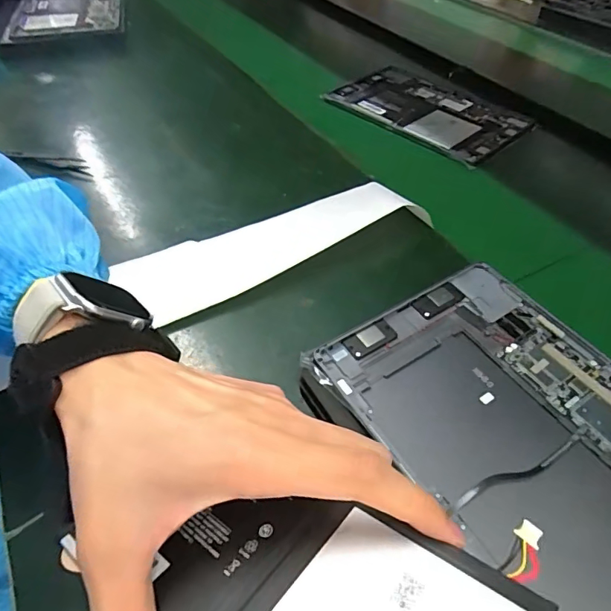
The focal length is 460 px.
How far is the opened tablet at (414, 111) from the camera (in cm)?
65.3
